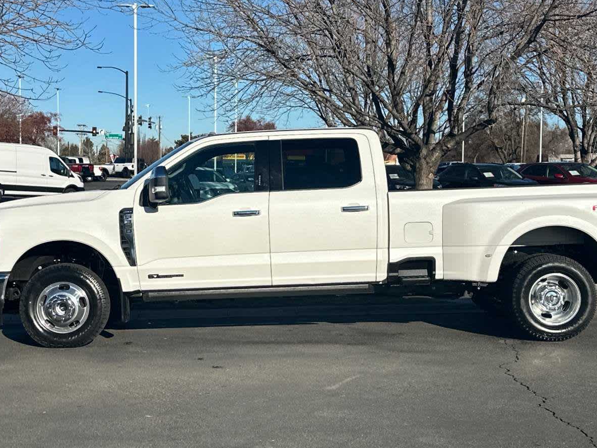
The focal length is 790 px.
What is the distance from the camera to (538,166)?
94.1 feet

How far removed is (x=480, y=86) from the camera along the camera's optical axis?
37.8 ft

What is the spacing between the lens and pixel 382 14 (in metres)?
11.4

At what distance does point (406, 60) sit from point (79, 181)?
22627mm

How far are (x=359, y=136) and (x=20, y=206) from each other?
334cm

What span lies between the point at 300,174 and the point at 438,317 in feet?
8.91

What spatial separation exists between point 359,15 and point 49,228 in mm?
6137

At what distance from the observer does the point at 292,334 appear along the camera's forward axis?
835cm

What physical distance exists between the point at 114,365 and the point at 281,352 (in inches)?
60.9

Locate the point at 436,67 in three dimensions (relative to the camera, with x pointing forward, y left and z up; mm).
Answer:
(11377, -1980, 2255)

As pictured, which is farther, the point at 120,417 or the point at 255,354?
the point at 255,354

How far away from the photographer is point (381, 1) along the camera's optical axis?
11.5 meters

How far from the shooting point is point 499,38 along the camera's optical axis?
452 inches

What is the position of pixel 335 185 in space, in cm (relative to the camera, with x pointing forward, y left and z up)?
(772, -36, 38)

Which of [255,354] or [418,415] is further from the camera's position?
[255,354]

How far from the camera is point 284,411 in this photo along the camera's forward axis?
567cm

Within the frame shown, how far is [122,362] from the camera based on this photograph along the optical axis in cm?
720

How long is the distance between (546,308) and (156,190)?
3979mm

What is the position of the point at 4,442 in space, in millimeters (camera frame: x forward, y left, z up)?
(5064, 1856, -1382)

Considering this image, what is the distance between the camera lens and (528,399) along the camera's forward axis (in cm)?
589

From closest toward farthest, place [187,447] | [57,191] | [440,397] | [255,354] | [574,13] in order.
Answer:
[187,447] → [440,397] → [255,354] → [574,13] → [57,191]

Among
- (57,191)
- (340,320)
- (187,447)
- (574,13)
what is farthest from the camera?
(57,191)

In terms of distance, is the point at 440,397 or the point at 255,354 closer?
the point at 440,397
